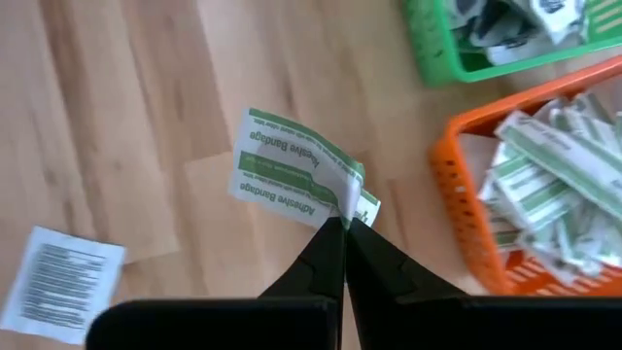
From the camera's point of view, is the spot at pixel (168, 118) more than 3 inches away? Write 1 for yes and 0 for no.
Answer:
1
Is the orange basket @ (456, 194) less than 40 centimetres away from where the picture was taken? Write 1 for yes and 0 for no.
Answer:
1
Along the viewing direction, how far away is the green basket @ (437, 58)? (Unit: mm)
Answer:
Maybe 163 millimetres.
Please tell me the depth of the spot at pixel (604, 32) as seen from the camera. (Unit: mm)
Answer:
The camera is 204 millimetres from the spot at pixel (604, 32).
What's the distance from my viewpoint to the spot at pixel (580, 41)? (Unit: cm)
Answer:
Its depth is about 16.3 centimetres.
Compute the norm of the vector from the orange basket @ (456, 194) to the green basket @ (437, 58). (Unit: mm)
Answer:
About 73 millimetres apart.
